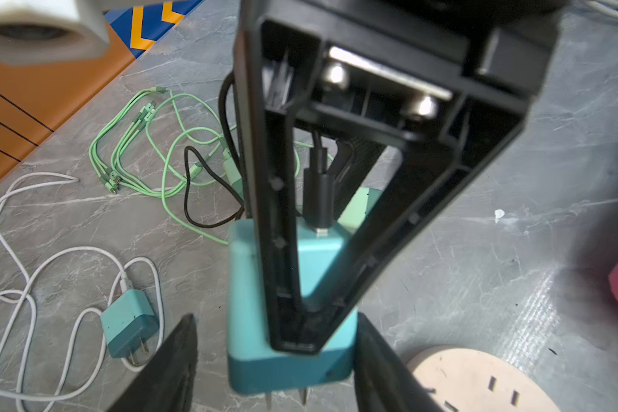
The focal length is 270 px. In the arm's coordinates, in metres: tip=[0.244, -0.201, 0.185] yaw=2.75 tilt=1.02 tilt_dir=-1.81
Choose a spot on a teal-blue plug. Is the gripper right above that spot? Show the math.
Teal-blue plug: at (130, 320)
Going straight down, the gripper lands at: (275, 327)
Offset right in the picture ~ -0.180 m
Offset up in the picture ~ 0.013 m
Picture right, in the arm's axes = (cos(yaw), sin(yaw)) = (cos(2.75), sin(2.75)) = (-0.924, 0.382)
Picture up, in the arm's axes = (-sin(yaw), cos(yaw)) = (-0.382, -0.924)
Move = offset right * picture right + offset up * picture up = -0.180 * (-0.924, 0.382) + 0.013 * (-0.382, -0.924) = (0.161, -0.081) m
Goal = tip + move = (0.244, -0.201) + (0.161, -0.081) = (0.405, -0.282) m
Distance to move = sqrt(0.161**2 + (-0.081)**2) = 0.180 m
Lined up (within 0.02 m)? 0.180 >= 0.02, so no
